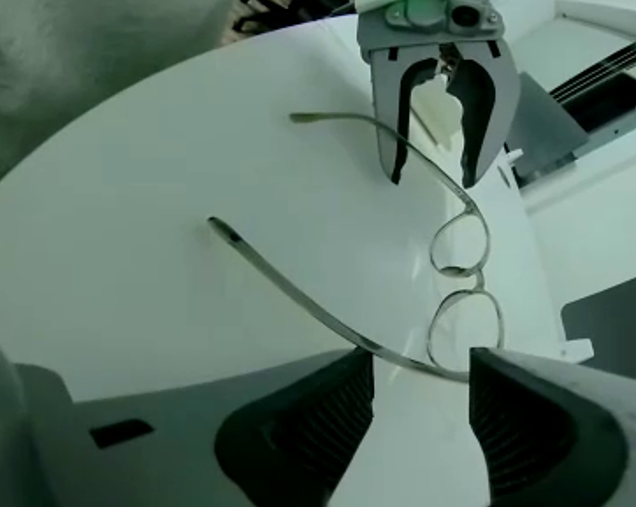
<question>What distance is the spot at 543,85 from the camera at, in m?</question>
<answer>1.011 metres</answer>
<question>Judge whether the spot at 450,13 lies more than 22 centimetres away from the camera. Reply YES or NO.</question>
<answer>NO</answer>
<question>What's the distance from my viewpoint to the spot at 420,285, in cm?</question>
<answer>19.0 centimetres</answer>
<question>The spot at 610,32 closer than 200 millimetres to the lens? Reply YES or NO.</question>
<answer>NO</answer>
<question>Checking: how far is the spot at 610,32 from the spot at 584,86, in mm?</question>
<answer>639 millimetres</answer>
